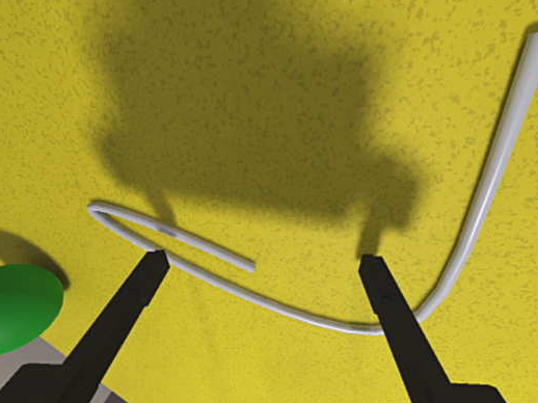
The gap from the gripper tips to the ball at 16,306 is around 18.6 cm.
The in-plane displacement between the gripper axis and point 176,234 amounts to 5.5 cm to the left and 0.2 cm up.
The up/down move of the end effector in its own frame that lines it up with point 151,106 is 7.4 cm up.
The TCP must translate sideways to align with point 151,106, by 5.4 cm to the left.
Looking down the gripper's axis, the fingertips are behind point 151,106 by 2.5 cm.
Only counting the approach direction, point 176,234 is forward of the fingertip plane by 1.8 cm.
